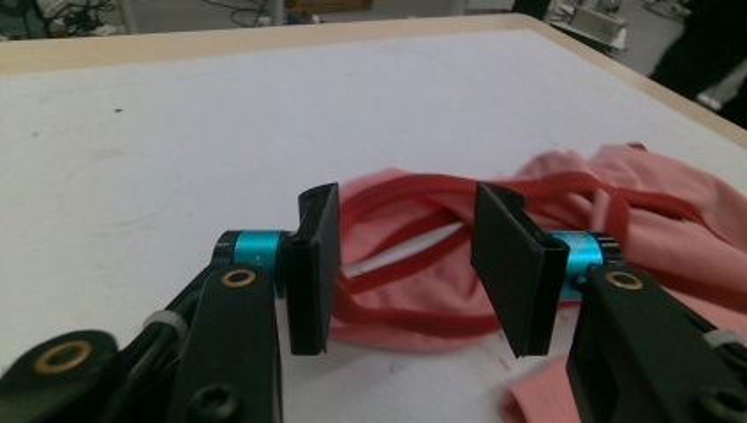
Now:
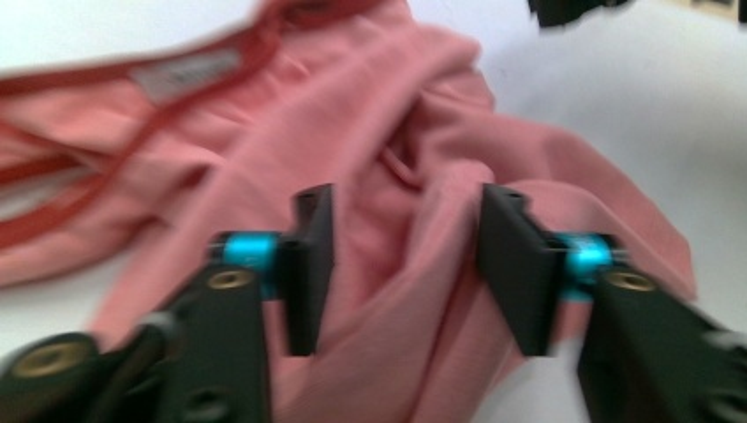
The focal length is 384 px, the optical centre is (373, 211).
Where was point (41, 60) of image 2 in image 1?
[351, 130]
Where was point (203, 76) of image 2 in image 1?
hidden
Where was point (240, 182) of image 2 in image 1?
hidden
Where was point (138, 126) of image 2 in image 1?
hidden
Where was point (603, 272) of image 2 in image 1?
on the gripper
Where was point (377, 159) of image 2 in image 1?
hidden
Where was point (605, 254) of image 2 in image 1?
on the gripper
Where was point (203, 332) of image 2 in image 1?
on the gripper
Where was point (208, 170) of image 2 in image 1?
hidden
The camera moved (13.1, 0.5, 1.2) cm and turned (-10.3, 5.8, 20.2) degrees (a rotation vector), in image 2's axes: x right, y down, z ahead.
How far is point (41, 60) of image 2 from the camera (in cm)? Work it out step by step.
Match in image 1: (351, 130)
Lens distortion: small
Without the rotation = (351, 130) rotated by (10.3, -5.8, -20.2) degrees = (269, 75)
Disparity in x = 269 - 41 = 228 px
Pixels from centre = 269 - 373 = -104 px
Depth = (focal length * move right - pixels from centre * move ahead) / disparity = (384 * 13.1 - (-104) * 1.2) / 228 = (5030.4 - (-124.8)) / 228 = 5155.2 / 228 = 22.6 cm
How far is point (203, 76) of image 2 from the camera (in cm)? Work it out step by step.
Match in image 1: hidden, so can't triangulate
Depth ≈ 18.9 cm
